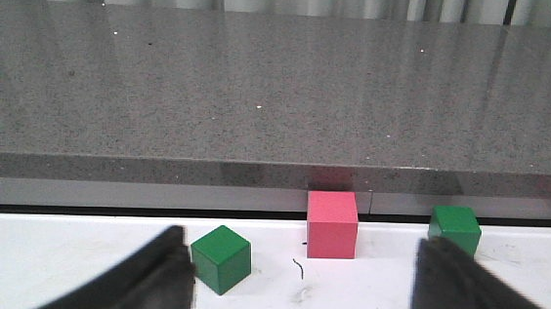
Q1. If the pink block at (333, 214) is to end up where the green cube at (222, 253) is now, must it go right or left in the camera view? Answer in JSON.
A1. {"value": "left"}

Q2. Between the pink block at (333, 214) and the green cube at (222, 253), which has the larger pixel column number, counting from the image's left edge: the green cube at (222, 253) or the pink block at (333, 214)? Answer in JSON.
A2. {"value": "the pink block"}

